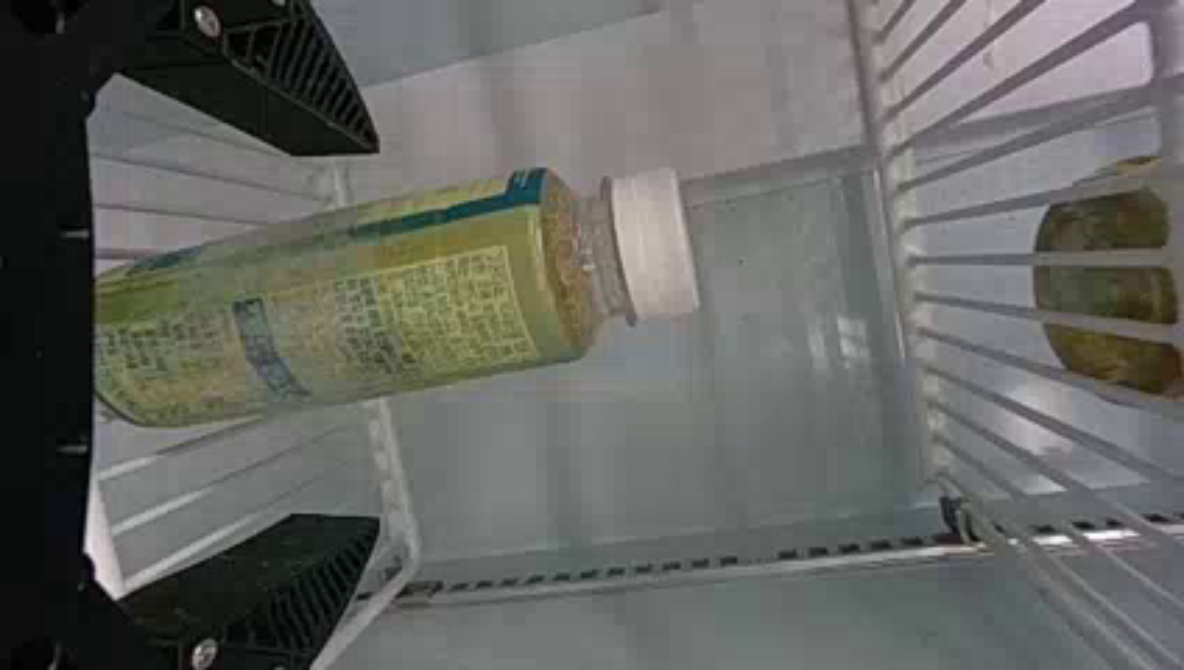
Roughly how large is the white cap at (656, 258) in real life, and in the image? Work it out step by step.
True size ≈ 3.7 cm
Opposite edges: (641, 173), (667, 313)
Size in the image = √((667 - 641)² + (313 - 173)²) = 142 px
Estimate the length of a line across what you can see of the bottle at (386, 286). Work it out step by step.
True size ≈ 5.1 cm
Opposite edges: (371, 205), (406, 389)
Size in the image = √((406 - 371)² + (389 - 205)²) = 187 px
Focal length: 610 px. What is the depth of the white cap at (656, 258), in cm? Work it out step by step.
Depth = focal length · true size / size in the image = 610 · 3.7 / 142 = 15.9 cm
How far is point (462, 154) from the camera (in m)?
0.319
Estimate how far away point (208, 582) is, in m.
0.122
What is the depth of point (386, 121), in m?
0.323
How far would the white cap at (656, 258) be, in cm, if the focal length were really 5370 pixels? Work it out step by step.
Depth = focal length · true size / size in the image = 5370 · 3.7 / 142 = 139.9 cm
